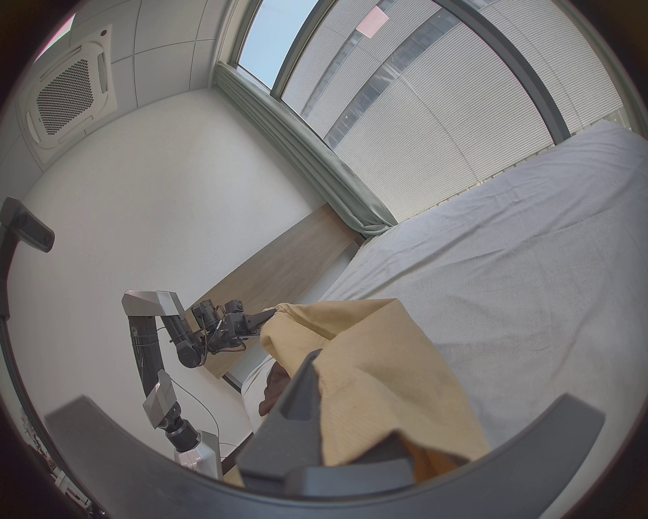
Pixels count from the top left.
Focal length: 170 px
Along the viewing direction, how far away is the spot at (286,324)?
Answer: 272 mm.
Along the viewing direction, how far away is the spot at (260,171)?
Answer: 1313 mm.
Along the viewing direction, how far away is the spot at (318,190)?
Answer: 1406 mm.
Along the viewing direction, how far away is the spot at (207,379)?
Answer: 743 mm.
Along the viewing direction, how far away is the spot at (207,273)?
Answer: 948 mm.
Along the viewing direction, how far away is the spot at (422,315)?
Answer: 417 mm.
